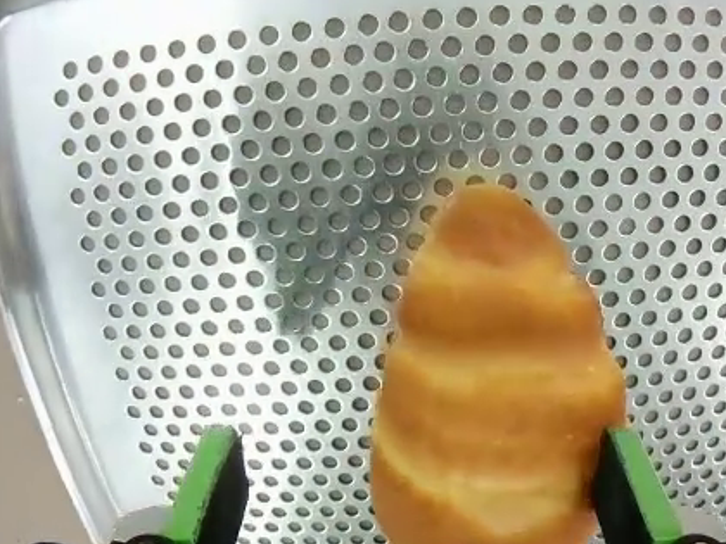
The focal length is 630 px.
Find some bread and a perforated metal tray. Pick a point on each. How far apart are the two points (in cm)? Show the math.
Bread: pixel (500, 394), depth: about 13.2 cm
Perforated metal tray: pixel (220, 123), depth: about 15.2 cm
Difference across the image: about 9.3 cm
Depth difference = 15.2 - 13.2 = 2.0 cm
Distance = sqrt(difference across the image^2 + depth difference^2) = sqrt(9.3^2 + 2.0^2) = 9.5 cm
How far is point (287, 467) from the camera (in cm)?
18.9
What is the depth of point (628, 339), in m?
0.177
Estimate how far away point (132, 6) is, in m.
0.139
